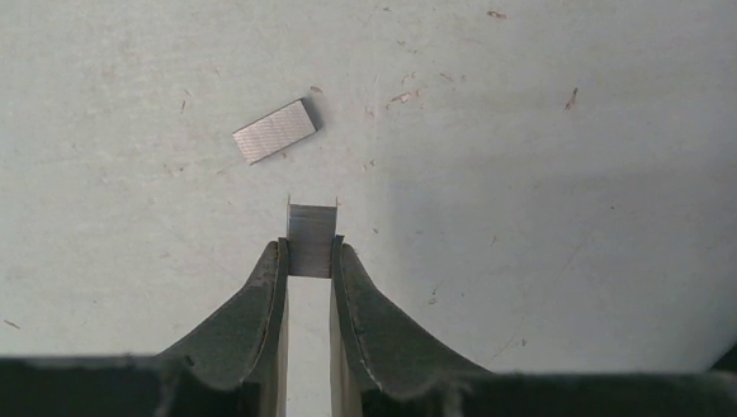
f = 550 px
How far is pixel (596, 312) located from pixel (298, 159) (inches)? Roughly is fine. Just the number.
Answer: 5
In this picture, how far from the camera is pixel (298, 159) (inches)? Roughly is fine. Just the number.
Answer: 7
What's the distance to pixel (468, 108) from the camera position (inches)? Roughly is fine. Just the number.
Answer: 7
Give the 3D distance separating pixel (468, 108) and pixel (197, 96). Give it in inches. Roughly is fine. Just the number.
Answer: 4
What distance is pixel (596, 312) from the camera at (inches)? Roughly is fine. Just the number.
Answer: 8
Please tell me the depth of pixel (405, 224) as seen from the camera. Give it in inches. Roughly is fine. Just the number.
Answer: 8
